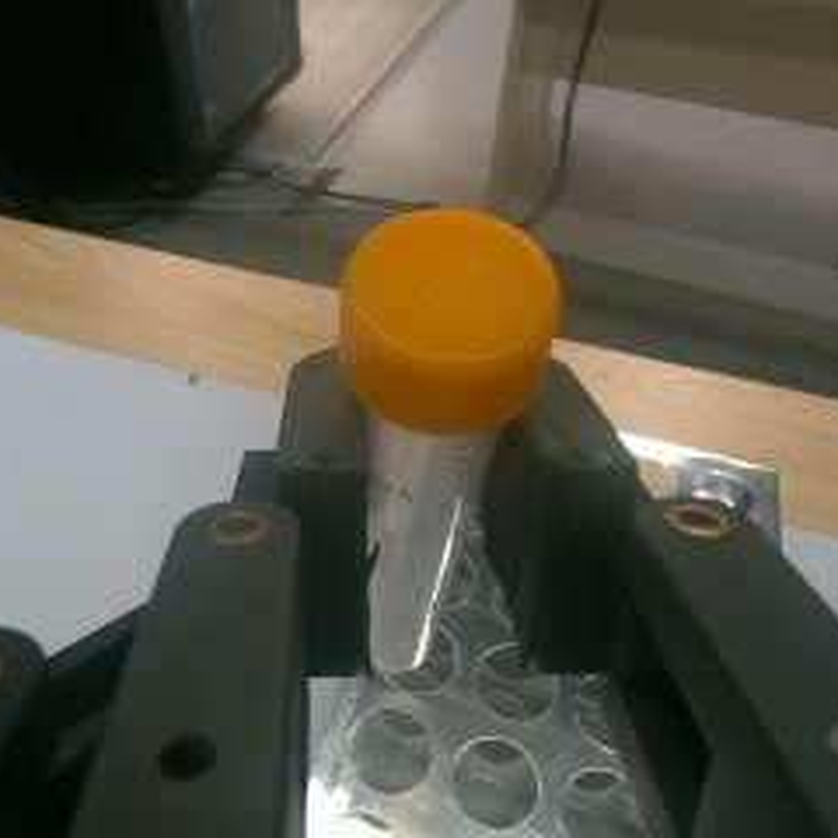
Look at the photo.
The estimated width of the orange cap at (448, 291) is 0.022 m.
